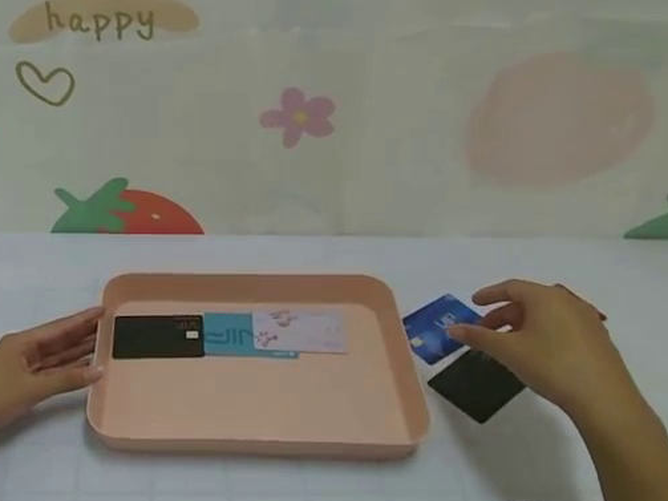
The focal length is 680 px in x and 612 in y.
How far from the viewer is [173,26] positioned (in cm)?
55.0

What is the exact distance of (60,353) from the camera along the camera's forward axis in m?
0.58

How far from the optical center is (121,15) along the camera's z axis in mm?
529

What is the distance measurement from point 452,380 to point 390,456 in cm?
10.2

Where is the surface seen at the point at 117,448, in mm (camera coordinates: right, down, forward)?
(-175, 182, 552)

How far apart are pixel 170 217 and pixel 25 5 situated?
0.30 m

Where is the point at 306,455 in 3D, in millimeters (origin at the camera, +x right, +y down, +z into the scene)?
(-25, 183, 584)

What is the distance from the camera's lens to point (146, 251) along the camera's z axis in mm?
727

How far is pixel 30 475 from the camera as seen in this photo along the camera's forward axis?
0.52 m

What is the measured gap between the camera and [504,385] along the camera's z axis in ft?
2.17

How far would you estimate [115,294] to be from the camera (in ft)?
2.14

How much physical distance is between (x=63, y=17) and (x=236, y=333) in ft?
1.17

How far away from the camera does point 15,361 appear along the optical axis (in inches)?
20.86

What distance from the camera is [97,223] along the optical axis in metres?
0.71

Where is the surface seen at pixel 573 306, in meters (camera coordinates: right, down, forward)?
(0.159, 0.041, 0.550)

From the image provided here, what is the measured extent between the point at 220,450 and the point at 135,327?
0.16m
